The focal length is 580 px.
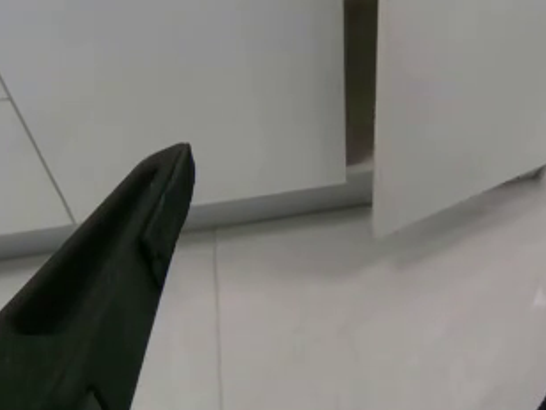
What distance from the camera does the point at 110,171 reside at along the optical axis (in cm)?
80.0

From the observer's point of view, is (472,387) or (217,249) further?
(217,249)

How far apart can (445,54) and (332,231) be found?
0.34 m

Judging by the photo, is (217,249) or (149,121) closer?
(149,121)

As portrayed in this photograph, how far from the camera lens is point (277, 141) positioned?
2.588 ft

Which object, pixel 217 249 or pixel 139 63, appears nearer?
pixel 139 63

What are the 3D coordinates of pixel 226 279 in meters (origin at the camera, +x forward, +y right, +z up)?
(0.895, -0.066, -0.113)

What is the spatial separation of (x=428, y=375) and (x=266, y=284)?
0.888 feet

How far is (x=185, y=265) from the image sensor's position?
3.000ft

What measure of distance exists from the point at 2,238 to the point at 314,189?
1.501ft

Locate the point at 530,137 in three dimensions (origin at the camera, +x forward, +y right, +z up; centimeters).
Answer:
(82.0, 38.8, 10.1)

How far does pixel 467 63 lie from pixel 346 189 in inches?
11.32

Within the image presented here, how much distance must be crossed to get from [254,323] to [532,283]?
0.42 metres

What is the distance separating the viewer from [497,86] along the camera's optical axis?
2.458 feet

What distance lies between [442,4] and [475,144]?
0.24 metres

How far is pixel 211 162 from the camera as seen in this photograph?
0.80 meters

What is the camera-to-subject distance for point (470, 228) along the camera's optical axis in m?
0.90

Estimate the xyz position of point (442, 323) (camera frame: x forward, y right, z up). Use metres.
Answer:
(0.798, 0.241, -0.171)

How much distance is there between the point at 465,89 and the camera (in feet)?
2.44

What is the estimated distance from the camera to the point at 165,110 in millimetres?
745

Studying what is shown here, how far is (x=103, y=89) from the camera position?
71.9 centimetres
